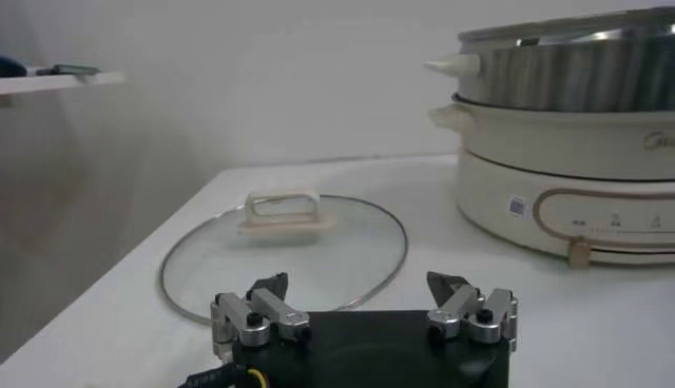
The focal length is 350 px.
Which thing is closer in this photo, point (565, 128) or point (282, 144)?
point (565, 128)

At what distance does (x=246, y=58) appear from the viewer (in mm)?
675

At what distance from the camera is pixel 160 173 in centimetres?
77.7

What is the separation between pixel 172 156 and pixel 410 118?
0.521 m

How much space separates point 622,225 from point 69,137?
0.971 metres

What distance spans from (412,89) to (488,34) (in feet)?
1.156

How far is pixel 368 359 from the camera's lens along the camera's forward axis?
0.452 ft

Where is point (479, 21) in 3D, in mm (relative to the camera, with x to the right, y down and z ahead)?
(253, -321, 629)

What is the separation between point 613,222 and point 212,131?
0.691 m

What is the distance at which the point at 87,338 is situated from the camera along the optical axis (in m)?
0.297

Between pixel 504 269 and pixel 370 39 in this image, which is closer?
pixel 504 269

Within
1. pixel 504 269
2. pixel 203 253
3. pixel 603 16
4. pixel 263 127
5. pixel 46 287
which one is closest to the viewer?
pixel 603 16

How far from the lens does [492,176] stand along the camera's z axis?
36.8 centimetres

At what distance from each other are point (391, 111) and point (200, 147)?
0.414 metres

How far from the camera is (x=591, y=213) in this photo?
0.305m

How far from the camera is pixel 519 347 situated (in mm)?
256

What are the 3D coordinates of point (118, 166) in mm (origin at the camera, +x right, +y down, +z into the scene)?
(-501, -71, 775)

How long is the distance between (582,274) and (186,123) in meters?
0.725

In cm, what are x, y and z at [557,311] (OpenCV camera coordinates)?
(18.0, 9.5, 28.5)

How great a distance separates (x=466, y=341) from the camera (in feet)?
0.486

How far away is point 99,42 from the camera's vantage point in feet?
2.221

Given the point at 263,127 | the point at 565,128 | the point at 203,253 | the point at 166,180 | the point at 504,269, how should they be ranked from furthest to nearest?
the point at 166,180 > the point at 263,127 > the point at 203,253 > the point at 504,269 > the point at 565,128

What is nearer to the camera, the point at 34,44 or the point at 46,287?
the point at 34,44
